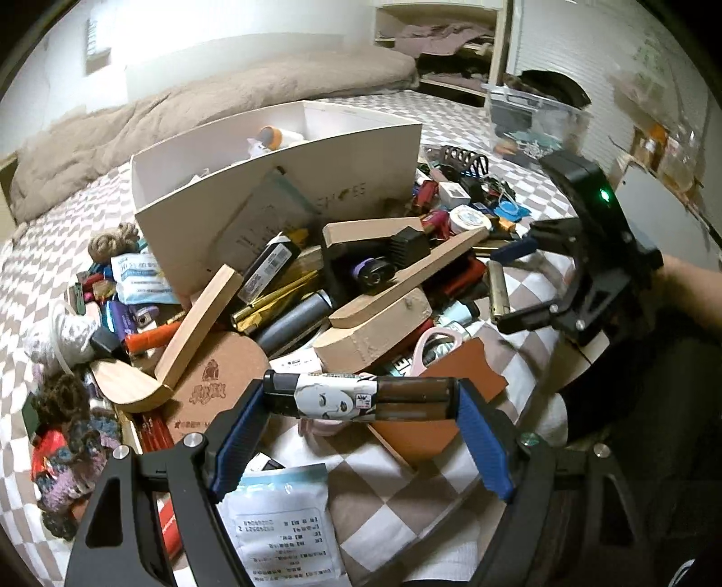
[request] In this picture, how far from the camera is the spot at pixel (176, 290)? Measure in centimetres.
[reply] 18.9
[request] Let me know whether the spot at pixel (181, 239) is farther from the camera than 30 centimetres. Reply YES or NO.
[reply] NO
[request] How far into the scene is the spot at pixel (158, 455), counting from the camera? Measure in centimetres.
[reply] 6.3
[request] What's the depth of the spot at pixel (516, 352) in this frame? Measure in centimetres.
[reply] 20.4
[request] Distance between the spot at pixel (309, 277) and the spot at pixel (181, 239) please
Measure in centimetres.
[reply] 10.5
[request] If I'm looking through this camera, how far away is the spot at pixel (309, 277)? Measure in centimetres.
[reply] 21.4
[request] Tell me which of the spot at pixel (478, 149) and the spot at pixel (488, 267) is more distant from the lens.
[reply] spot at pixel (478, 149)
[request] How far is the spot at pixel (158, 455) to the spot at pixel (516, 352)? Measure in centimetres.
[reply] 24.4
